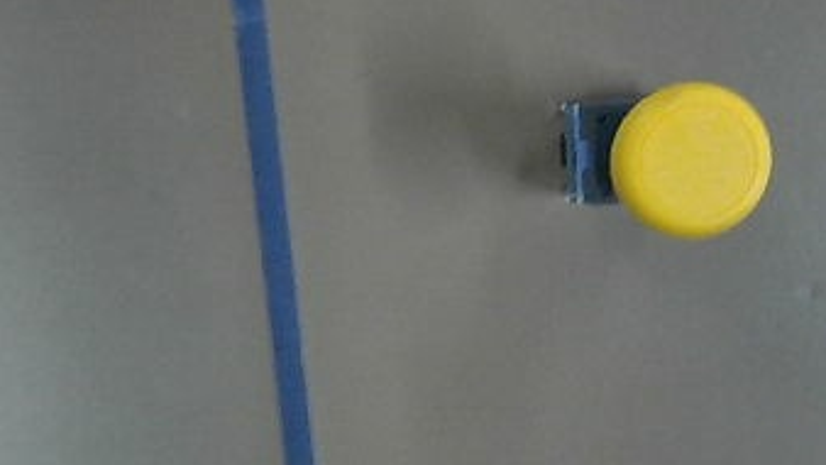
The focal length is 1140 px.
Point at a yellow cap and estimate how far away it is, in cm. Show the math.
Location: (695, 145)
Endpoints: (612, 159), (771, 159)
Apparent span = 771 - 612 = 159 px
Physical span: about 3.8 cm
Depth = focal length * physical span / apparent span = 1140 * 3.8 / 159 = 27.2 cm
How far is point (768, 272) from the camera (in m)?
0.357
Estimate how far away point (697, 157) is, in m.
0.282
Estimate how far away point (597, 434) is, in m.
0.368
